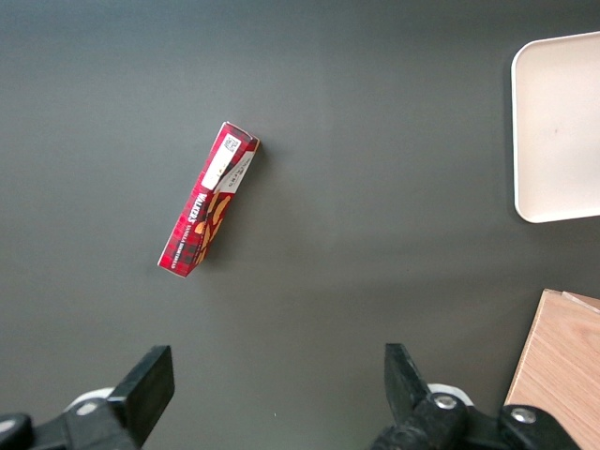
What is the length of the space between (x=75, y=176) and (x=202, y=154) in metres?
0.205

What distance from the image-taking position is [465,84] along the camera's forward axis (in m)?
0.539

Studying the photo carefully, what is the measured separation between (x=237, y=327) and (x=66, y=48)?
0.496 m

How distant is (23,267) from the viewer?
58.5 centimetres

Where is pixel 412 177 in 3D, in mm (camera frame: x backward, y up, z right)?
(-563, 81, 171)

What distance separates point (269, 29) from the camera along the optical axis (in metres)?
0.525

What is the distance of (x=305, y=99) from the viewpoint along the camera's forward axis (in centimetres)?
54.3

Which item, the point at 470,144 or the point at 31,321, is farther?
the point at 31,321

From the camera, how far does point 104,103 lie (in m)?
0.544

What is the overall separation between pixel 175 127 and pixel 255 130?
121 millimetres

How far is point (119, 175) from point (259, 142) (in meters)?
0.226

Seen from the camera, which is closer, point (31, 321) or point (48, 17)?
point (48, 17)

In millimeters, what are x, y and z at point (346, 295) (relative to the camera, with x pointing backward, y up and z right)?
(-596, -108, 72)

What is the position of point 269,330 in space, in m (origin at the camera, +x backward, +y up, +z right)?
(-0.607, -0.168, -0.055)

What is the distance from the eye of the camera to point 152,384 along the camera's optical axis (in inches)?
4.70

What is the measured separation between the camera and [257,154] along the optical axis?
555 mm

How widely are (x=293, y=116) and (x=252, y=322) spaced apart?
336mm

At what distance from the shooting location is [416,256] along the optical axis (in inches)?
23.00

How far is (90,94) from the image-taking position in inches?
21.34

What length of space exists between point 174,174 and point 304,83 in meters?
0.240

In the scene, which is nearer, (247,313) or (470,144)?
(470,144)
